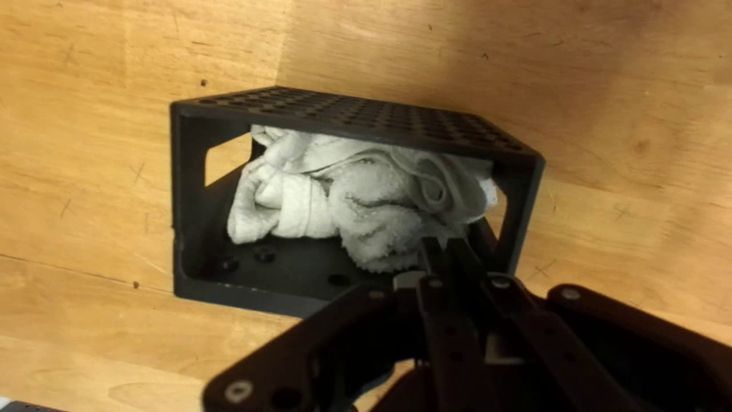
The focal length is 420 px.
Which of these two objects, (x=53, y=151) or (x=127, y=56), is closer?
(x=127, y=56)

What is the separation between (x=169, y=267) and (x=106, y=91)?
13.3 centimetres

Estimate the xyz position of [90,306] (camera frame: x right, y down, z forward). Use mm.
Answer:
(-226, 80, 342)

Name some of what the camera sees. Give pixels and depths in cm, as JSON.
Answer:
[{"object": "white towel", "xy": [366, 197], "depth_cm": 20.8}, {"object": "black basket", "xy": [246, 296], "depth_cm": 17.2}]

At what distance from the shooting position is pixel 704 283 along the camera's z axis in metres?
0.294

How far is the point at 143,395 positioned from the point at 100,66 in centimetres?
27.5

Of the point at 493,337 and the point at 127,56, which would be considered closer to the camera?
the point at 493,337

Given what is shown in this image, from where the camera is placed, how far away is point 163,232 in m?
0.315

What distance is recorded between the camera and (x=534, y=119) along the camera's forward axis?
0.875 feet

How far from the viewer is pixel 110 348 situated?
355 millimetres

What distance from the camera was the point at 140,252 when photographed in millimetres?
322

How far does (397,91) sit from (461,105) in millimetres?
42

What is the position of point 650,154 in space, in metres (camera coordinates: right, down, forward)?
(0.180, -0.035, 0.268)

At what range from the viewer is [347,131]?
0.157 meters

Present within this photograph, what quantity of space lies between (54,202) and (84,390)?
17.6 cm

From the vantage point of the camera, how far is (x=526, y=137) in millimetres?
271

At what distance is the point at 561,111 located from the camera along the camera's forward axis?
0.264 metres

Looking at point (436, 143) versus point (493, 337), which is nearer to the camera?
point (493, 337)
